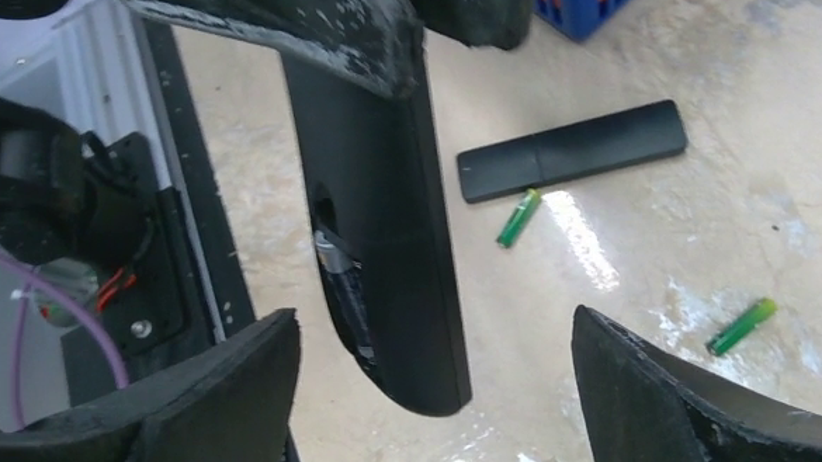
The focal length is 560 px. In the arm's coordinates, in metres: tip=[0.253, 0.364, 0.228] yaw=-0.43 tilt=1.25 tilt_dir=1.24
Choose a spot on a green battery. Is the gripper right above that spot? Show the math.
Green battery: at (763, 309)
Going straight down, the gripper lands at: (434, 317)
Gap right in the image: about 0.136 m
Gap up in the image: about 0.044 m
Image right, in the arm's axes = (cos(yaw), sin(yaw)) = (cos(-0.43), sin(-0.43)) = (0.909, -0.417)
Image up, in the arm's axes = (-sin(yaw), cos(yaw)) = (0.417, 0.909)
Move = gap right * image right + gap up * image up = 0.136 * (0.909, -0.417) + 0.044 * (0.417, 0.909) = (0.142, -0.017) m
Goal = tip + move = (0.253, 0.364) + (0.142, -0.017) = (0.395, 0.347) m
Length of the move = sqrt(0.142^2 + (-0.017)^2) = 0.143 m
Lined up (within 0.02 m)? 0.143 >= 0.02, so no
